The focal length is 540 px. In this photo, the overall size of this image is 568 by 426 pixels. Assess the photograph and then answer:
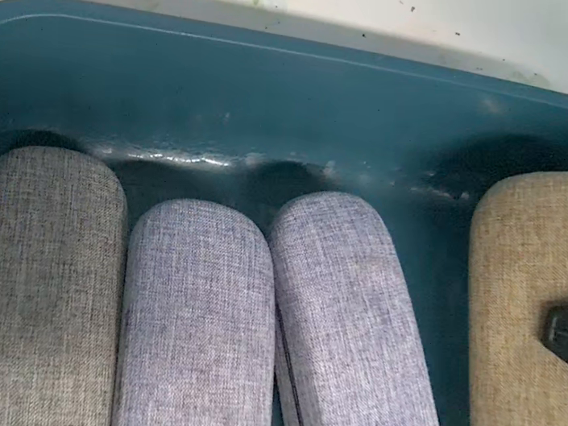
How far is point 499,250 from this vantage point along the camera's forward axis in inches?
9.25

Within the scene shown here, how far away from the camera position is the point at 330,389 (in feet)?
0.698

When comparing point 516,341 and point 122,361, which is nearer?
point 122,361

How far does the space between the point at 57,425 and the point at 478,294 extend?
17.1 cm

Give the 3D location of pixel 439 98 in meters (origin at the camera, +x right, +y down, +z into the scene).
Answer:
(0.066, -0.047, 0.252)

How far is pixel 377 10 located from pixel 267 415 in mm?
237

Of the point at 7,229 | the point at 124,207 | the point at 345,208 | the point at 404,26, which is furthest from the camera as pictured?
the point at 404,26

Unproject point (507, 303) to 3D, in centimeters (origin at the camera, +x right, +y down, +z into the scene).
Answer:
(8.5, 3.4, 23.1)

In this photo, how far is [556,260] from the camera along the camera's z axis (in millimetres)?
228

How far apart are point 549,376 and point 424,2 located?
0.743 ft

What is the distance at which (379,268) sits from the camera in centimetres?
24.1

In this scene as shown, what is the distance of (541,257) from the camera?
22.9cm

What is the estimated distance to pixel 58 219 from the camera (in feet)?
0.630

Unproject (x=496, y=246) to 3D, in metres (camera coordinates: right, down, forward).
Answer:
(0.083, 0.013, 0.236)

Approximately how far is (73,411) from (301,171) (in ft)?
0.505

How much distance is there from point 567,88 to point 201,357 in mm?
320

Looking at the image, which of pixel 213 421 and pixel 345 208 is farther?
pixel 345 208

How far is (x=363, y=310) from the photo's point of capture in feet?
0.751

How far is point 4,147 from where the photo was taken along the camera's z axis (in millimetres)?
212

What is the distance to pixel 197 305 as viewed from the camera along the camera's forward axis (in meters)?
0.199

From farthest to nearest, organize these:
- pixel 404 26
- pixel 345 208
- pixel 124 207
pixel 404 26, pixel 345 208, pixel 124 207

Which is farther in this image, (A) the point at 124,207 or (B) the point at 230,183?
(B) the point at 230,183

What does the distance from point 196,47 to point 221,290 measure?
3.39 inches
